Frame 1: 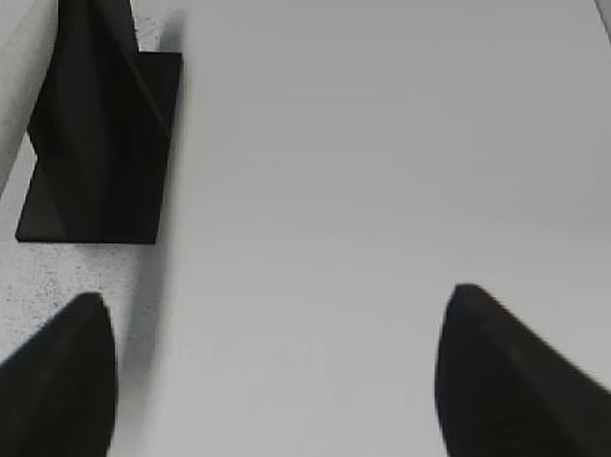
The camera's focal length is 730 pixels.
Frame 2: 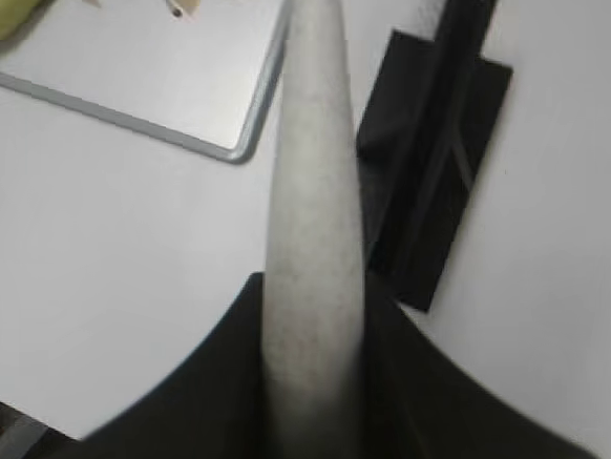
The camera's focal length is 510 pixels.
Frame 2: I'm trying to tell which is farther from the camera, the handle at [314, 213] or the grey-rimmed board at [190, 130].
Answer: The grey-rimmed board.
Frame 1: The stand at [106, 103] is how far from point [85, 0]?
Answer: 6.2 centimetres.
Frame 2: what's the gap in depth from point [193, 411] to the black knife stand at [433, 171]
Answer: 12.8 centimetres.
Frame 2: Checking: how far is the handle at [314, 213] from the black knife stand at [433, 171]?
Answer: 11.4 centimetres.
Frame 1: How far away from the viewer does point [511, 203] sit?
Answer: 43.3 centimetres.
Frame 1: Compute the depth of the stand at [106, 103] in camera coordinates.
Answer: 40.1 centimetres.
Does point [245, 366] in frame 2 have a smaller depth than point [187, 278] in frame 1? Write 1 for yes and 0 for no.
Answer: 1
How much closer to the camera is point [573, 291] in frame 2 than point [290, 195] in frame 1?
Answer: 12.6 centimetres.
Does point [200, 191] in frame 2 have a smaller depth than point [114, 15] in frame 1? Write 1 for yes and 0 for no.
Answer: 1
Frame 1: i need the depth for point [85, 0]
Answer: 35.6 centimetres.
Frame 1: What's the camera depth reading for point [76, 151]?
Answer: 35.0 centimetres.
